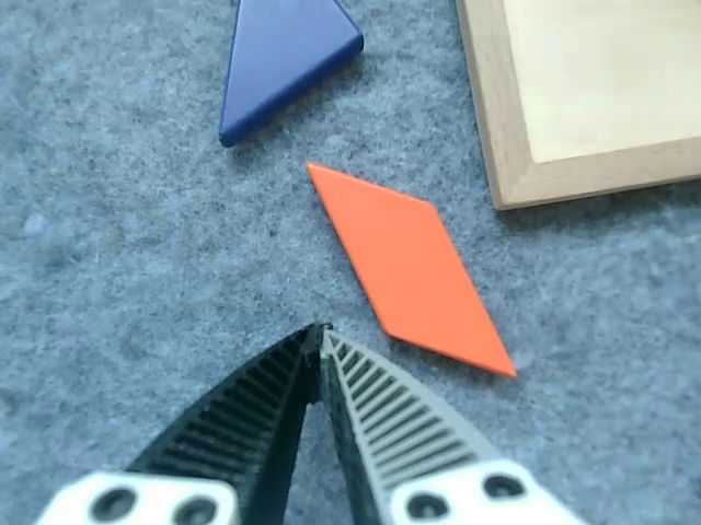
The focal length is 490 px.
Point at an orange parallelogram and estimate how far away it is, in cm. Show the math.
Position in the image: (411, 268)
Edge pixels: (364, 292), (455, 248)
Size in the image = √((455 − 364)² + (292 − 248)²) = 101 px
True size ≈ 2.5 cm
Depth = focal length × true size / size in the image = 490 × 2.5 / 101 = 12.1 cm
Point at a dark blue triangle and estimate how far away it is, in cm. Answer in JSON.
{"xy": [283, 56], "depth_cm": 12.7}
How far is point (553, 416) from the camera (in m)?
0.129
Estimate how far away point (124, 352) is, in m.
0.135
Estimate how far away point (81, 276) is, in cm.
13.5
